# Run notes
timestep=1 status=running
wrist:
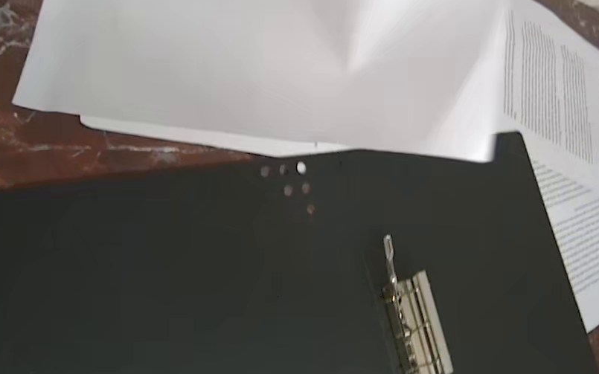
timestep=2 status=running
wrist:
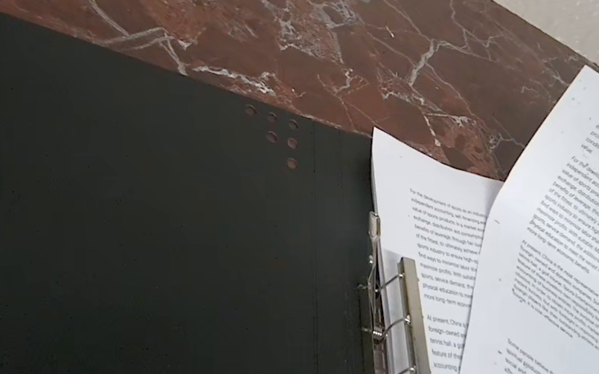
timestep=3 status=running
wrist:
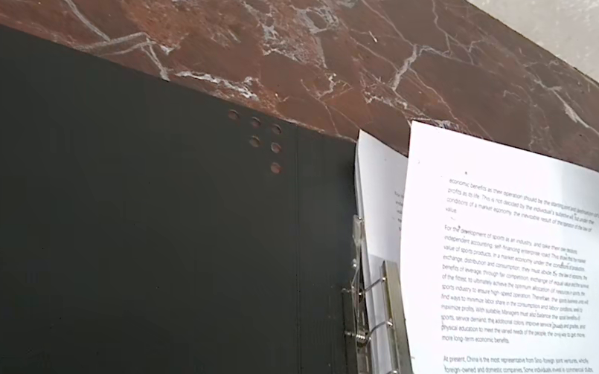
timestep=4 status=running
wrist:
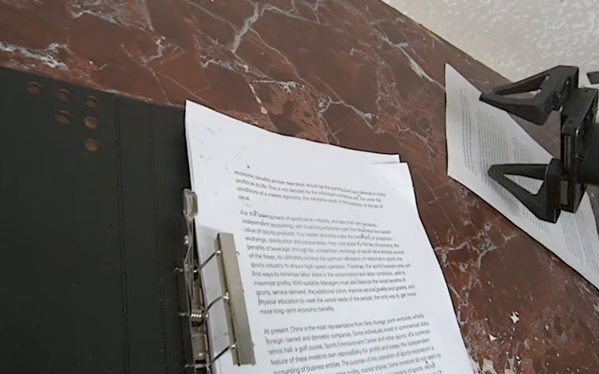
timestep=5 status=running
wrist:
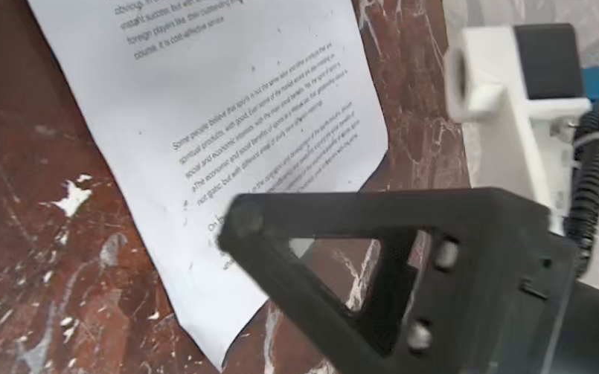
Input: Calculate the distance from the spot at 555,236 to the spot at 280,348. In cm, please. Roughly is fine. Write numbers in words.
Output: Sixteen centimetres
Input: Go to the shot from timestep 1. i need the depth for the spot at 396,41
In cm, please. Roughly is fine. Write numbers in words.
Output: Seventeen centimetres
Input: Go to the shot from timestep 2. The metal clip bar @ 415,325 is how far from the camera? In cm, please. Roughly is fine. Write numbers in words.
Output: Twenty-seven centimetres
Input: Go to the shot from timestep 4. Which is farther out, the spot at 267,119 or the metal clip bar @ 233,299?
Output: The spot at 267,119
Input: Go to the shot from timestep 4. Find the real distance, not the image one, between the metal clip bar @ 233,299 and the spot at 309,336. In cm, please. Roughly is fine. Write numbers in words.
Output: Seven centimetres
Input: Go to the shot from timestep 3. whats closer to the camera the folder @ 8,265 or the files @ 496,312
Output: The folder
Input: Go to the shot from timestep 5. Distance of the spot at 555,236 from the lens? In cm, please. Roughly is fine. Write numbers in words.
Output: Fourteen centimetres
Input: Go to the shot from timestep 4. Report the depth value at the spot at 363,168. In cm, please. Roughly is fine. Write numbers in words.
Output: Forty-two centimetres
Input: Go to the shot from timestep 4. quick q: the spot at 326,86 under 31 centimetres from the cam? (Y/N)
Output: N
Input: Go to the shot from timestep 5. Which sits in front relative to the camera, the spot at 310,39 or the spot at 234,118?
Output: The spot at 234,118
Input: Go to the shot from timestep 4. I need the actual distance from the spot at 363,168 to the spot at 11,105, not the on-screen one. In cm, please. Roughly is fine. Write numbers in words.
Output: Twenty-five centimetres
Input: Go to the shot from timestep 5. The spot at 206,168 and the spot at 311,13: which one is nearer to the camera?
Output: The spot at 206,168
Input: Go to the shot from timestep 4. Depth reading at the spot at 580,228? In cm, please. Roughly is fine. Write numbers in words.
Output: Sixty-five centimetres
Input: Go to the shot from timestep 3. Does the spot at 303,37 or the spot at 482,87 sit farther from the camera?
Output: The spot at 482,87
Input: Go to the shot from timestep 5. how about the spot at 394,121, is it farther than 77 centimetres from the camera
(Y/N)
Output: N
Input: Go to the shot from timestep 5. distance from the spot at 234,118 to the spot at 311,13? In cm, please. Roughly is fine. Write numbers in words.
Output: Nine centimetres
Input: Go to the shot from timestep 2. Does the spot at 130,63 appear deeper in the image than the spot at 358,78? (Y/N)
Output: N
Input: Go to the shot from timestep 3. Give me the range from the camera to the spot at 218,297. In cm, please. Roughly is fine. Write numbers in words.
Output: Twenty-six centimetres
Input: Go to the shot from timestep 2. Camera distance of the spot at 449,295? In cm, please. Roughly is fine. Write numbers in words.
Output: Thirty-two centimetres
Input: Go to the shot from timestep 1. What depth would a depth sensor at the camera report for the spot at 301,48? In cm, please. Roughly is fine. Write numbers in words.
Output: Nineteen centimetres
